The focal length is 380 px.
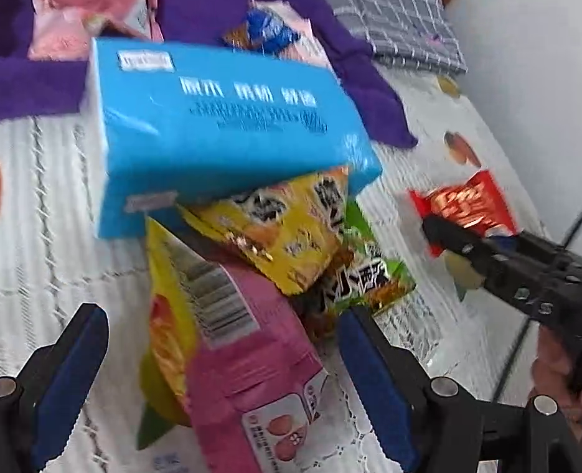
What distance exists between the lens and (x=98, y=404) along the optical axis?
0.14 m

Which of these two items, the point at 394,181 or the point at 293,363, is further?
the point at 394,181

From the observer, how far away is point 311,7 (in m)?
0.36

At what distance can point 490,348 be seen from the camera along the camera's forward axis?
0.920ft

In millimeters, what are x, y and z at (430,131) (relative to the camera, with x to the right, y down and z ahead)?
(160, -114, 399)

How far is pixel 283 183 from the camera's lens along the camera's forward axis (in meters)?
0.17

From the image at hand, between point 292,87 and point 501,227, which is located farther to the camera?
point 501,227

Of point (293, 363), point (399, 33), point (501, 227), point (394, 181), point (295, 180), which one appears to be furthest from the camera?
point (399, 33)

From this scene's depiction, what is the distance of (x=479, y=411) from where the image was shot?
72 mm

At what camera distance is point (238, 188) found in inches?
6.86

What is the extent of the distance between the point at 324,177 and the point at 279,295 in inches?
2.88

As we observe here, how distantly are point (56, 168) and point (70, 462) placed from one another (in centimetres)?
14.6

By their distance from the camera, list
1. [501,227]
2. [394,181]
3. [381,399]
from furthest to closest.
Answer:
[394,181], [501,227], [381,399]

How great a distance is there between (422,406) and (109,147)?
135mm

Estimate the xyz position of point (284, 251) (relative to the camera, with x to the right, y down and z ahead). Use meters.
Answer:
(-0.002, 0.006, 0.147)

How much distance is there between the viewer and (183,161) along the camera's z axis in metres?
0.15

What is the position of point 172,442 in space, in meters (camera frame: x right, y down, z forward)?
(-0.047, 0.089, 0.142)

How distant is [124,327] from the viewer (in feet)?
0.52

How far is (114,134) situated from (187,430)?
0.423ft

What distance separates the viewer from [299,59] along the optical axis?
30.1cm

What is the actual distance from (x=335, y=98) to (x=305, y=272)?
12.1 cm

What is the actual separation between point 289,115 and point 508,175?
0.42 meters

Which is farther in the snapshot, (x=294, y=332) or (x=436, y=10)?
(x=436, y=10)
